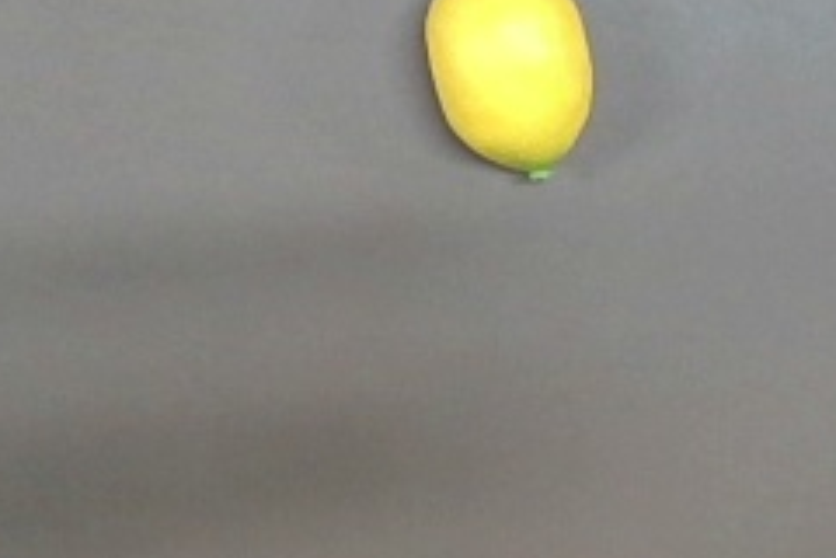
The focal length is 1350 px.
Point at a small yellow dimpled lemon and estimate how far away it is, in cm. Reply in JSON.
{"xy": [503, 29], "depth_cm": 51.2}
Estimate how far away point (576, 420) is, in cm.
59.0
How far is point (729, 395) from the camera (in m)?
0.588
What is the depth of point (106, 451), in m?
0.594
